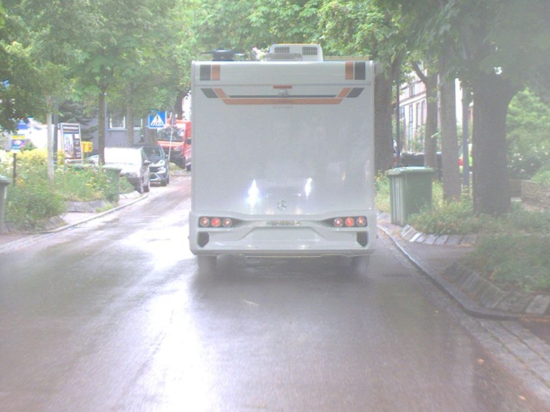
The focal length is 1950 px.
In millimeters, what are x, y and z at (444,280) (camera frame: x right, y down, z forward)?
(1997, 866, 22974)

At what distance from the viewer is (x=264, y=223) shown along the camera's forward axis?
22.9m

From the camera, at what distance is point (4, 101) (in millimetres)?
37384

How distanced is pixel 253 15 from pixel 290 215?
34.3m

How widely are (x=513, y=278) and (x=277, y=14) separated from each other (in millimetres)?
35222

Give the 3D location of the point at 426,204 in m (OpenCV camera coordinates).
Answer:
(2.69, -0.02, 34.64)

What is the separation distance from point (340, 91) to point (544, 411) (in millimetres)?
11563

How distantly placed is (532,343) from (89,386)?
445cm

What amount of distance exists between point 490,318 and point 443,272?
5.47 m

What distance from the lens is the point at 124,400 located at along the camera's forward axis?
39.6 feet

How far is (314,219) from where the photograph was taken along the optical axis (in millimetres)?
22876

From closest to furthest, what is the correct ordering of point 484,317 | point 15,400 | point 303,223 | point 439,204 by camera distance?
point 15,400
point 484,317
point 303,223
point 439,204

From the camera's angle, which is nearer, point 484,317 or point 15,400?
point 15,400

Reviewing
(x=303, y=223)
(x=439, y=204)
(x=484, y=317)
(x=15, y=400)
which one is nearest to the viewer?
(x=15, y=400)

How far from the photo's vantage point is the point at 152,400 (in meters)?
12.1

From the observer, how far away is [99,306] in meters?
18.9

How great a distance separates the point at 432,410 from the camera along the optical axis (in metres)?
11.6

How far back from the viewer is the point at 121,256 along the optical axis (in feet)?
91.1

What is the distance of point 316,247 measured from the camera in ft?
74.7

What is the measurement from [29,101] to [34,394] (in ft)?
89.4

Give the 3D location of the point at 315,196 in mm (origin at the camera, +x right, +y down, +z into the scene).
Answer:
(479, -113, 22934)
